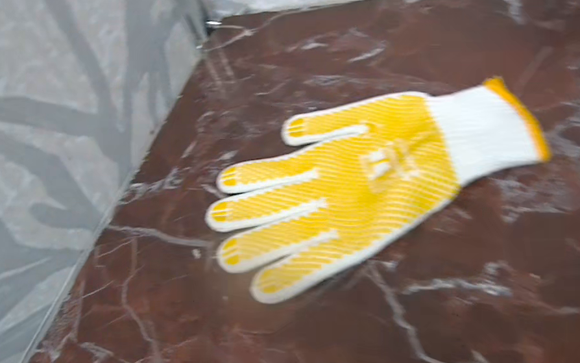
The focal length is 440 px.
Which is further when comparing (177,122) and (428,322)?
(177,122)

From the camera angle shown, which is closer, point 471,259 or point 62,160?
point 471,259

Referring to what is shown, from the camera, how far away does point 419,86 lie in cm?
35.7

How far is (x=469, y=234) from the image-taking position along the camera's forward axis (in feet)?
0.876

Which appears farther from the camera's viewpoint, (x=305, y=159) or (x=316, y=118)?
(x=316, y=118)

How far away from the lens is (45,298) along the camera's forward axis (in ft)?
1.237

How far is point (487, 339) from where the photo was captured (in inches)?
8.97

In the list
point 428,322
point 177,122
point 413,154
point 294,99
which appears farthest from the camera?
point 177,122

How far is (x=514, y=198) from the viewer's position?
275mm

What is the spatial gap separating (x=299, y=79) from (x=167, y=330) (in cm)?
23.5

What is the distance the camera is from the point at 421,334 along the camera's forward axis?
238 mm

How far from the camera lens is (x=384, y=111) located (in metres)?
0.337

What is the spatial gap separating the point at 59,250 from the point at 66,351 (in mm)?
124

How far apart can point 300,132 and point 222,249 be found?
0.360 feet

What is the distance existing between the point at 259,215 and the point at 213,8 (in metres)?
0.335

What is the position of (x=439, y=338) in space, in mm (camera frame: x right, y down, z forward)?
(80, 80, 235)

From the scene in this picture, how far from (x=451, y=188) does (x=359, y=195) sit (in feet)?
0.188

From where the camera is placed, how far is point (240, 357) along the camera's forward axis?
25.7cm

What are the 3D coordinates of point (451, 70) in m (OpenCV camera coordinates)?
(0.128, -0.081, 0.358)

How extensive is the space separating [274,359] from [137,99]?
33.2cm

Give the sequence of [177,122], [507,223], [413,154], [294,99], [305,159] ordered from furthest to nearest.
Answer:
[177,122] > [294,99] > [305,159] > [413,154] > [507,223]

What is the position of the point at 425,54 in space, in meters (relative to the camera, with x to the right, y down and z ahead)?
(0.113, -0.098, 0.378)

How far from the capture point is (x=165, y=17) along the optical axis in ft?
1.690
